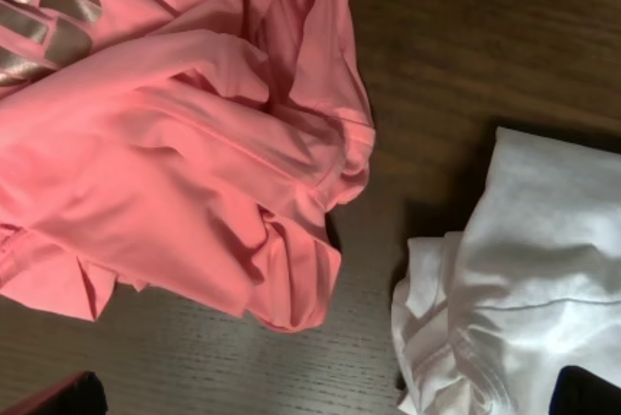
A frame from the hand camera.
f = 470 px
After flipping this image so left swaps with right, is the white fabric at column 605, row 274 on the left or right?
left
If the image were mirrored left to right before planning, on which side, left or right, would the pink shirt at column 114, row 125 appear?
right
